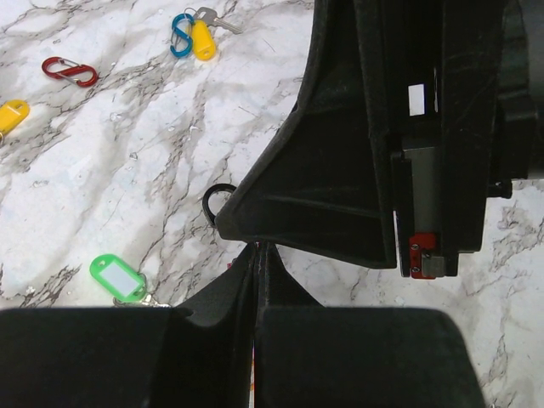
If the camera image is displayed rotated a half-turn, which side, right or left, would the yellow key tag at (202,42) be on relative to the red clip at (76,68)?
Left.
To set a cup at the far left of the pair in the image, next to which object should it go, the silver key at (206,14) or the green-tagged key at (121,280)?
The green-tagged key.
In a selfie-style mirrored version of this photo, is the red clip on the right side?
Yes.
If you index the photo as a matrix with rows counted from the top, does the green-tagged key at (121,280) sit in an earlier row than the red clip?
No.
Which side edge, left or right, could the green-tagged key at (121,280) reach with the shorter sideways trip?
Left.
